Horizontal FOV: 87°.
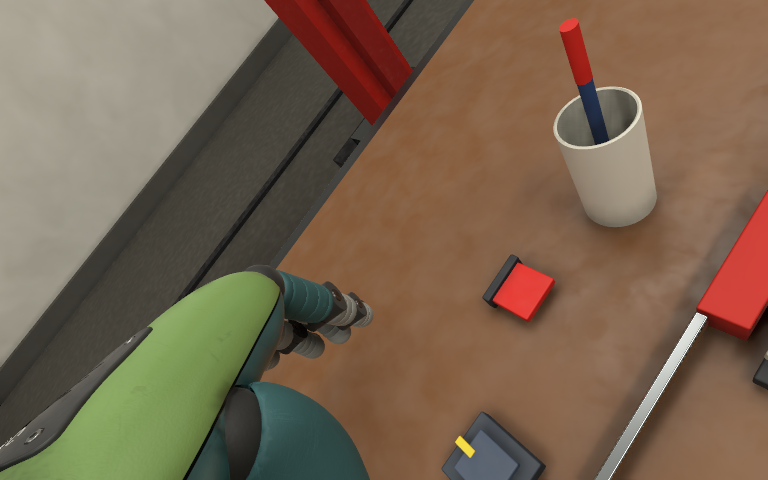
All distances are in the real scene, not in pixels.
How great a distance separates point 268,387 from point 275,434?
0.012 meters

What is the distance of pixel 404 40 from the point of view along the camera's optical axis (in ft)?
8.805

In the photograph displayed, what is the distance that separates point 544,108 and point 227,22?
13.217ft

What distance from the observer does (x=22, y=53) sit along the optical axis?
299.8 cm

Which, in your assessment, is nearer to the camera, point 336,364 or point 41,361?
point 336,364

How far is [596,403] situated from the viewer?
0.356m

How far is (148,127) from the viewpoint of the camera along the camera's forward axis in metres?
3.639

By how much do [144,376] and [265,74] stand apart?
433.4cm

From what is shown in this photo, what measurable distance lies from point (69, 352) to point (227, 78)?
109.30 inches

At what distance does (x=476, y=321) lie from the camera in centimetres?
45.9

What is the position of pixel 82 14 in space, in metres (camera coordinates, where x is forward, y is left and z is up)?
(3.121, 2.337, 1.748)

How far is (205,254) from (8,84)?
201.9 cm

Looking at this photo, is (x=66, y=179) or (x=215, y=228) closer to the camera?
(x=215, y=228)

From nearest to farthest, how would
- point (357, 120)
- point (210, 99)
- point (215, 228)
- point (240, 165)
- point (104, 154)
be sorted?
point (357, 120) → point (215, 228) → point (240, 165) → point (104, 154) → point (210, 99)

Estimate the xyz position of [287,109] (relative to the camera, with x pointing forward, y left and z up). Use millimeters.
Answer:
(3222, 772, 1044)

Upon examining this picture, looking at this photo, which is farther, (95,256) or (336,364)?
(95,256)

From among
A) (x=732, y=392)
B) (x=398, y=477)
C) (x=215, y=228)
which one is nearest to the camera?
(x=732, y=392)

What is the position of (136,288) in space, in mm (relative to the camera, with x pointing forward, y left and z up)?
(3193, 1962, -385)

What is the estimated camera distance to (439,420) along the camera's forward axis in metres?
0.428

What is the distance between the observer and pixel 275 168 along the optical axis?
2.841 metres

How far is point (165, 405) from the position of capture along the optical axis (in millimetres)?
76

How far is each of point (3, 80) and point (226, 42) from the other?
1.699 meters

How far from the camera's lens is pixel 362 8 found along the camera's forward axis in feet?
5.021
